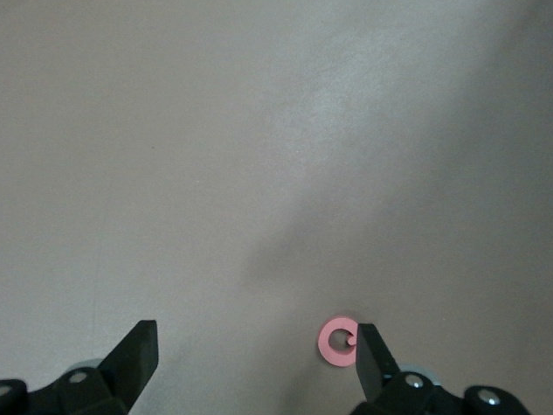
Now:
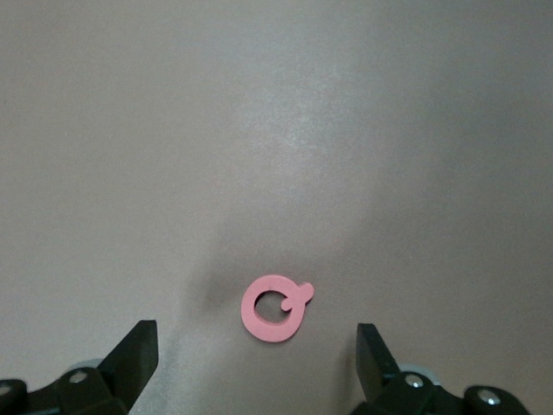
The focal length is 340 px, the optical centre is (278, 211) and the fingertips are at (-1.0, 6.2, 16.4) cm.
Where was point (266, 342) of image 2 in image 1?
[331, 364]
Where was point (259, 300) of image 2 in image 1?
[331, 335]
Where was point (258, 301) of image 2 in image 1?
[330, 336]
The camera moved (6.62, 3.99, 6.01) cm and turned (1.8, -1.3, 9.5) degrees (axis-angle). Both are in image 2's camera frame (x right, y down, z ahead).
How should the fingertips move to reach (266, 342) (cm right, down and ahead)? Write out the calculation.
In image 1: (331, 364)
Lens distortion: small
With the camera's turn undone = (331, 364) rotated by (-1.8, 1.3, -9.5) degrees = (366, 366)
Disparity in x = 366 - 266 = 100 px
Pixels from centre = 366 - 278 = 88 px
Depth = (focal length * move right - pixels from centre * move ahead) / disparity = (340 * 6.62 - 88 * 6.01) / 100 = (2250.8 - 528.88) / 100 = 1721.92 / 100 = 17.2 cm
Right of the camera = (x - centre x) * depth / focal length = (266 - 278) * 17.2 / 340 = -0.6 cm
Down from the camera = (y - centre y) * depth / focal length = (342 - 211) * 17.2 / 340 = 6.6 cm
Offset = (right, down, depth) - fingertips = (-0.6, 6.6, 17.2) - (-1.0, 6.2, 16.4) = (0.4, 0.4, 0.8) cm
Between the fingers? maybe
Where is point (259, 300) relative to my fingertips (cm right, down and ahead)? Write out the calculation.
In image 1: (331, 335)
Lens distortion: small
With the camera's turn undone = (331, 335) rotated by (-1.8, 1.3, -9.5) degrees = (361, 336)
Disparity in x = 361 - 259 = 102 px
Pixels from centre = 361 - 278 = 83 px
Depth = (focal length * move right - pixels from centre * move ahead) / disparity = (340 * 6.62 - 83 * 6.01) / 102 = (2250.8 - 498.83) / 102 = 1751.97 / 102 = 17.2 cm
Right of the camera = (x - centre x) * depth / focal length = (259 - 278) * 17.2 / 340 = -1.0 cm
Down from the camera = (y - centre y) * depth / focal length = (300 - 211) * 17.2 / 340 = 4.5 cm
Offset = (right, down, depth) - fingertips = (-1.0, 4.5, 17.2) - (-1.0, 6.2, 16.4) = (0.0, -1.7, 0.8) cm
Between the fingers? maybe
